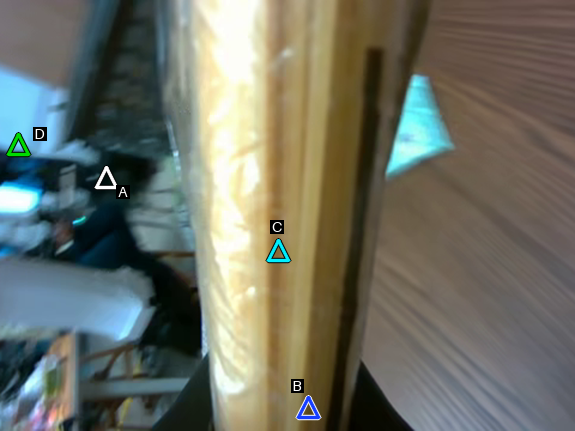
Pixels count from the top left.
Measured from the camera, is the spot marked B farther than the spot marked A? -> no
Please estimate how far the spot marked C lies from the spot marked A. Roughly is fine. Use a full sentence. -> From the spot marked C to the spot marked A it is 367 centimetres.
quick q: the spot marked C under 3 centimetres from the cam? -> no
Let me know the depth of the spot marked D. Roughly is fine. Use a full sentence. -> The camera's distance to the spot marked D comes out to 325 centimetres.
